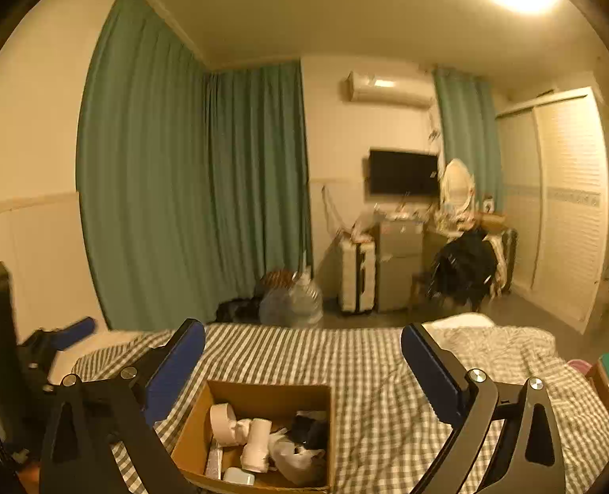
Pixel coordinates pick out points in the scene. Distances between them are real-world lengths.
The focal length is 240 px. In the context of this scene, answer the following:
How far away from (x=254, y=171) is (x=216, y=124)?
64.3 centimetres

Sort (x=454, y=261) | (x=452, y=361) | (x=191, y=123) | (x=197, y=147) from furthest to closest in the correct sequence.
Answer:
(x=197, y=147) > (x=191, y=123) > (x=454, y=261) > (x=452, y=361)

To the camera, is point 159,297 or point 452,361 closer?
point 452,361

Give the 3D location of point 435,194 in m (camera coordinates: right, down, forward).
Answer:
(1.304, -0.532, 2.157)

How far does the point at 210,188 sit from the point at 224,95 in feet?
3.244

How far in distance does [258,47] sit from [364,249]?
6.993 feet

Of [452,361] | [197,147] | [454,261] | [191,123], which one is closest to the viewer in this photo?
[452,361]

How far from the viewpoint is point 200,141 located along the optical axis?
194.4cm

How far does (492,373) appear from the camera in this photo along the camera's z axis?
0.338 meters

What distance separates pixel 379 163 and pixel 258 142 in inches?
45.66

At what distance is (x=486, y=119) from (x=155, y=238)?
3.361 metres

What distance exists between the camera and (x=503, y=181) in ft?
6.820

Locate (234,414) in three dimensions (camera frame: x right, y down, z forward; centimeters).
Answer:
(-13.6, 32.5, 37.9)

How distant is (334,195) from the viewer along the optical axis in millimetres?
2240

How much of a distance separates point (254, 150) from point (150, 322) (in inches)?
69.75

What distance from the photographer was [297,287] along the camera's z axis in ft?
5.765

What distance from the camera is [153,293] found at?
1165mm

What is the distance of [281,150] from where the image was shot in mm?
2199

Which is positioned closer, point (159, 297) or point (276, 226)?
point (159, 297)

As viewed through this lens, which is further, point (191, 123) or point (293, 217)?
point (293, 217)

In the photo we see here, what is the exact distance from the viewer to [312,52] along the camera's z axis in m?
1.898

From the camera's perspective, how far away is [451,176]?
2098mm

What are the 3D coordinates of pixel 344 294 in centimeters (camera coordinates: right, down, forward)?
(33.3, 38.8, 197.6)
